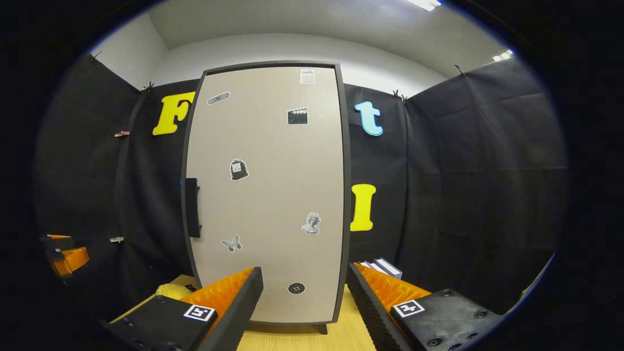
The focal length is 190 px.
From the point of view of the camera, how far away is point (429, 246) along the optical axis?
0.948 meters

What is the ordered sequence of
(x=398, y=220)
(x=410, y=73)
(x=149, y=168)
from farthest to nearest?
(x=410, y=73) > (x=398, y=220) > (x=149, y=168)

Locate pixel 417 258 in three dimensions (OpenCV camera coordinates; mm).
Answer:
(773, 649, 1018)

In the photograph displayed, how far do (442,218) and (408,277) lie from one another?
1.890 feet

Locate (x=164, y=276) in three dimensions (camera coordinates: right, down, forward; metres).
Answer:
(-0.738, 0.570, 0.544)

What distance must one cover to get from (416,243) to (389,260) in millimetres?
275

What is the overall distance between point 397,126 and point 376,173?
0.512 m

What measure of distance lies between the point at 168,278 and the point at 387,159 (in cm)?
164.1

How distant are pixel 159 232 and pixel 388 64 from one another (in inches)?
96.08

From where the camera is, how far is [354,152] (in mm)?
1203

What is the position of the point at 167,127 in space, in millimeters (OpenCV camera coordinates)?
(-715, -292, 670)

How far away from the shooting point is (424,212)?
1076mm

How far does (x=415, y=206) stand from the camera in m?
1.161

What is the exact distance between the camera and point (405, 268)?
1082mm

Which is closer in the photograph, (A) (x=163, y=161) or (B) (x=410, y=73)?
(A) (x=163, y=161)

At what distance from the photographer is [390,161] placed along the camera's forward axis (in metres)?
1.273

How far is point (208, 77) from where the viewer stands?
35.6 centimetres

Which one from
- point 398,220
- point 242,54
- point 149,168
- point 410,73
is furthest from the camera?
point 410,73

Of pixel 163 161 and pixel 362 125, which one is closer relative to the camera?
pixel 163 161

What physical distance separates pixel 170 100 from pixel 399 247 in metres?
1.892

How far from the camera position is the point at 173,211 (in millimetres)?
648

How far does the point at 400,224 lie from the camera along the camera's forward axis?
123.3 centimetres
